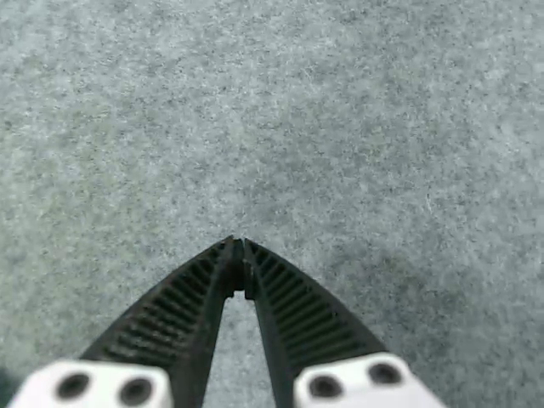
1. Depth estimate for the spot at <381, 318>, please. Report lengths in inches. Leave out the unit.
6.3
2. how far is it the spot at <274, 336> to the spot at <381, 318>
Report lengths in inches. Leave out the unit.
3.3
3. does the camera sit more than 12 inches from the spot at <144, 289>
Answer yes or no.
no
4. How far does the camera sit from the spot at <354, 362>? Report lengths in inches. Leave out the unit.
3.1
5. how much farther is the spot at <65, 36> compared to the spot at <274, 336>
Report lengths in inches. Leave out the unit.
3.5
